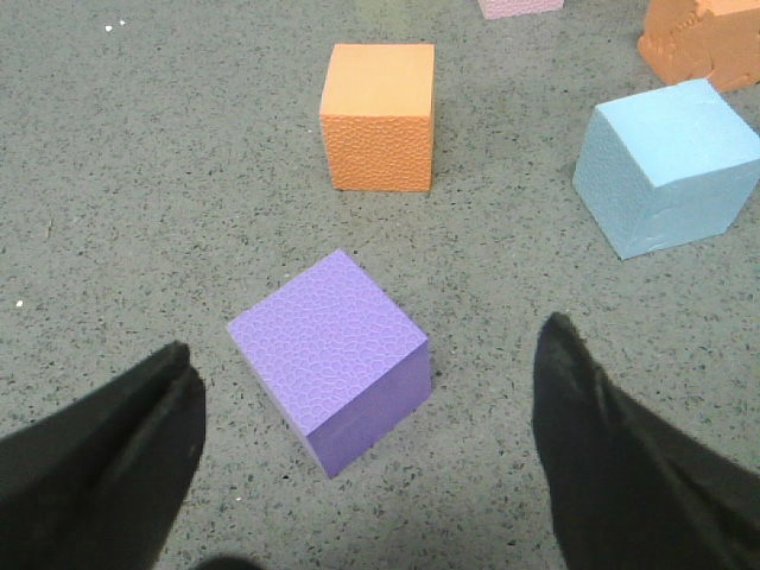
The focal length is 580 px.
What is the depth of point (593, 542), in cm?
9.0
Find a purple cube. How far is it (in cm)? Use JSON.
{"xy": [339, 356], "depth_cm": 22.6}
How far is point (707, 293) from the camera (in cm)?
29.7
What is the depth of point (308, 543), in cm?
24.4
